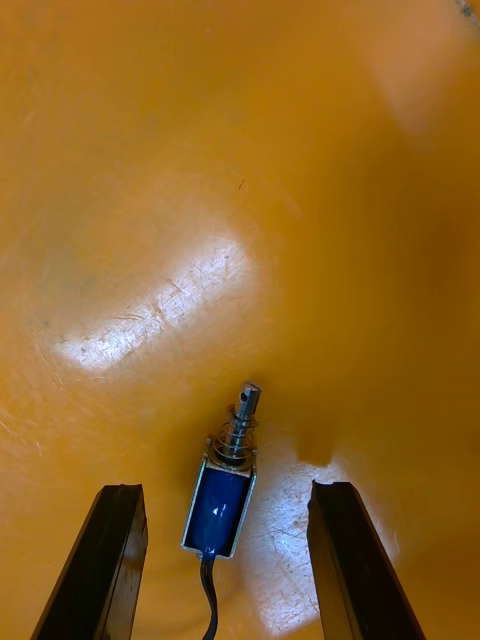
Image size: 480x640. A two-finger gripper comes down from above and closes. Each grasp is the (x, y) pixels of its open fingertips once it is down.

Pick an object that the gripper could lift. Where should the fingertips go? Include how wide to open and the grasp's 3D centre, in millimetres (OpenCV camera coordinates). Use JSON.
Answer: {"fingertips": [[166, 452], [290, 488]], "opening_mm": 38, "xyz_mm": [-1, 47, 116]}

